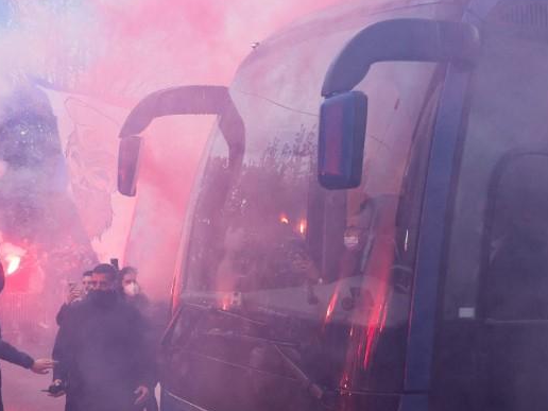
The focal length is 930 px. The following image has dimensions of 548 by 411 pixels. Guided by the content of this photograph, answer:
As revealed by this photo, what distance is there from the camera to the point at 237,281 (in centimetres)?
534

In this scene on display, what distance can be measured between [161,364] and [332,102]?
2726mm

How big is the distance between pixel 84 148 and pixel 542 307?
1041 cm

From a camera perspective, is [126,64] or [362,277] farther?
[126,64]

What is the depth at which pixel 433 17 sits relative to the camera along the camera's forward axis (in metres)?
4.60

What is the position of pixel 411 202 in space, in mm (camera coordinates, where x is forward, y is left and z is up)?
(4339, -650, 16)

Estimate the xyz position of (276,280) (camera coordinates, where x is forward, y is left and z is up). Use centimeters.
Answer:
(498, -2, -40)

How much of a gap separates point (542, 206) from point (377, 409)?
4.25 feet

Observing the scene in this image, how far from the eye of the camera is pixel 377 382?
13.9ft

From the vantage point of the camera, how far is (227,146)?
232 inches

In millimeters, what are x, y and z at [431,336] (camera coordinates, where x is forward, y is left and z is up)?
(4233, -730, -604)

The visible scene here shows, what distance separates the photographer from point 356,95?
405 centimetres

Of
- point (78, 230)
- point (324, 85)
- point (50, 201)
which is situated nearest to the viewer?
point (324, 85)

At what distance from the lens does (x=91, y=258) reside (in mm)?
18495

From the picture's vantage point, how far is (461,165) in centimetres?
435

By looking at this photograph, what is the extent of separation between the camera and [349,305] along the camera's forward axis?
14.6ft

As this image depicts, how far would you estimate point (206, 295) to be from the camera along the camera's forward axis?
5.65 metres

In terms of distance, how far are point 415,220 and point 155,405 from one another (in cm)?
583

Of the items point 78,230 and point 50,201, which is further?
point 50,201

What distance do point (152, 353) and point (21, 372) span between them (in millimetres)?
10239

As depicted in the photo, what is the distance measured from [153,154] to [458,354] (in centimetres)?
901

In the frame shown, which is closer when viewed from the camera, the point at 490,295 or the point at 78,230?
the point at 490,295

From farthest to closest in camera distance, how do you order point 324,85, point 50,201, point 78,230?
point 50,201
point 78,230
point 324,85
